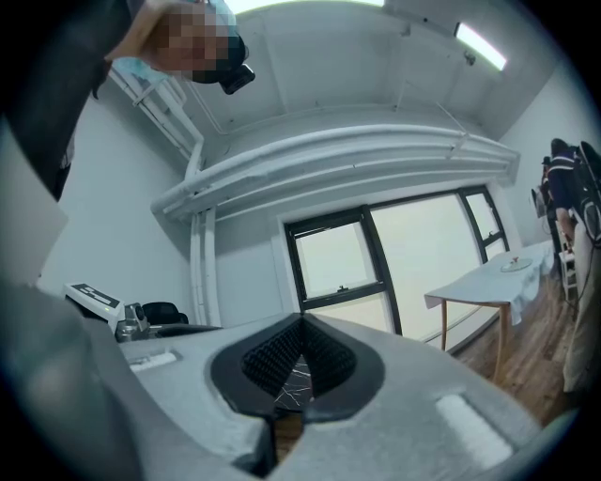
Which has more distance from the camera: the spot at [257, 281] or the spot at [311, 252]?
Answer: spot at [311, 252]
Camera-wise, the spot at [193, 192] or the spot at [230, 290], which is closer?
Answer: spot at [193, 192]
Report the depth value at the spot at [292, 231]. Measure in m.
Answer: 1.57
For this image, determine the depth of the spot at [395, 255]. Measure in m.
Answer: 1.41
